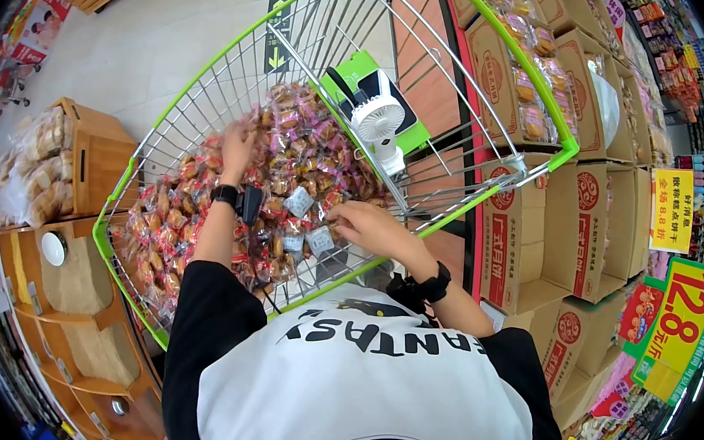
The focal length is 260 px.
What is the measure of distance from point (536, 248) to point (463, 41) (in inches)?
27.06

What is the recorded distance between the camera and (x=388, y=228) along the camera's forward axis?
34.2 centimetres

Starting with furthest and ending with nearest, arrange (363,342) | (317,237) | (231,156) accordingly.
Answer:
(317,237) > (231,156) > (363,342)

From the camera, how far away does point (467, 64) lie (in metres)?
0.598

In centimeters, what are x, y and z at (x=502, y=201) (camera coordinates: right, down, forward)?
(36.7, -4.1, 55.5)

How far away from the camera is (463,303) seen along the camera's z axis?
33.0 centimetres

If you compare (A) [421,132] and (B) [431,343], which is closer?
(B) [431,343]

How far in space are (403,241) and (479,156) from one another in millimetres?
439

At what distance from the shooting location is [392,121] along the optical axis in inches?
15.95

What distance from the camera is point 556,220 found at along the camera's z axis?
1.985ft

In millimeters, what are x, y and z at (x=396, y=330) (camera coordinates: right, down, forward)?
(47, 118, 258)

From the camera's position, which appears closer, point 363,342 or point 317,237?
point 363,342

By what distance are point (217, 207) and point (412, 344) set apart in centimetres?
36.0

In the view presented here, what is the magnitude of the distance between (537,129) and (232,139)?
697 millimetres

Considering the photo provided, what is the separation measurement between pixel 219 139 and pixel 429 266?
0.573m

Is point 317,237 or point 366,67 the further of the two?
point 317,237

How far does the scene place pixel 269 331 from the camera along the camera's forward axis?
0.814 ft

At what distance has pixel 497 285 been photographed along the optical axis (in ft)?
1.926

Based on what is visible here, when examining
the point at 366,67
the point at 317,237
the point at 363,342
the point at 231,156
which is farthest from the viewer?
the point at 317,237

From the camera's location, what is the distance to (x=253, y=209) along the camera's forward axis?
0.444 metres

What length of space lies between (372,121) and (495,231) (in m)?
0.438

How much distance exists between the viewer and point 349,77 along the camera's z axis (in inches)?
20.45

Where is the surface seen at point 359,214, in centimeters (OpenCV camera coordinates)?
(1.1, -0.8, 36.3)
